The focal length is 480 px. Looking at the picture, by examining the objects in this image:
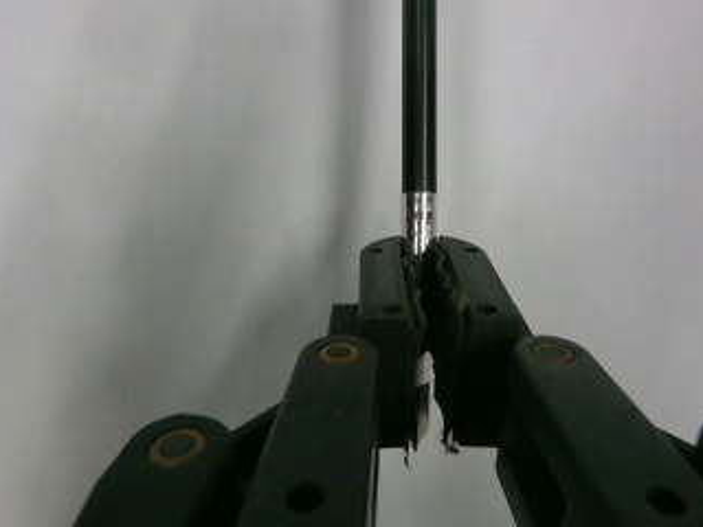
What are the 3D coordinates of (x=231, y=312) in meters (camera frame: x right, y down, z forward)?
(-0.035, 0.014, 0.141)

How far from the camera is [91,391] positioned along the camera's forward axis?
0.14 m

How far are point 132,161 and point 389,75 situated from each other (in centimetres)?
7.7

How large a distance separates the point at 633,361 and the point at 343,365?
0.383ft

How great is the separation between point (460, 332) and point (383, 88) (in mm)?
86

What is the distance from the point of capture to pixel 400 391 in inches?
3.05

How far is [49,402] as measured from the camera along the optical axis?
142mm

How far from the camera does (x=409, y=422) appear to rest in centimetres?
8.1

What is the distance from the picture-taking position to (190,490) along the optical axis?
0.169 ft

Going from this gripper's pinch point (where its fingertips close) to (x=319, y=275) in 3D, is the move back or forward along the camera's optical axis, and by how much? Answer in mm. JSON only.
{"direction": "forward", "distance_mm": 27}

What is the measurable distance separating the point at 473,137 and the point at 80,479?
0.15 meters

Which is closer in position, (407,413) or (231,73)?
(407,413)

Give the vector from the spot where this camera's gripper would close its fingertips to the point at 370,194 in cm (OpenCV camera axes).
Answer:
(-0.9, -2.8, 2.6)

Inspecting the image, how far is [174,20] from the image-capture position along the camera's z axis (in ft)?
0.44

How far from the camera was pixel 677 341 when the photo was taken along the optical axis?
0.14 meters

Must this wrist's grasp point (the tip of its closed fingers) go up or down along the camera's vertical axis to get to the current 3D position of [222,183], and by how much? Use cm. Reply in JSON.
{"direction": "up", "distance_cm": 3.1}

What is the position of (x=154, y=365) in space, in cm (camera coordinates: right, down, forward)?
(-5.7, 3.0, 14.2)

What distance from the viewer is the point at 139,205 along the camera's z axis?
139mm

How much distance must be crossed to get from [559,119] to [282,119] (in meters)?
0.08

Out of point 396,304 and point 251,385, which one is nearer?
point 396,304

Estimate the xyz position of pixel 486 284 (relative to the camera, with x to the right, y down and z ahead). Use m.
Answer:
(0.024, 0.004, 0.083)

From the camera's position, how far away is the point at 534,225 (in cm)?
14.0

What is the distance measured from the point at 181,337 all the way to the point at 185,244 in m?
0.03

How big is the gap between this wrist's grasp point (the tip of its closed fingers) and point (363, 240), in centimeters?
3.2

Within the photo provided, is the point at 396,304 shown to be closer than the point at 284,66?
Yes
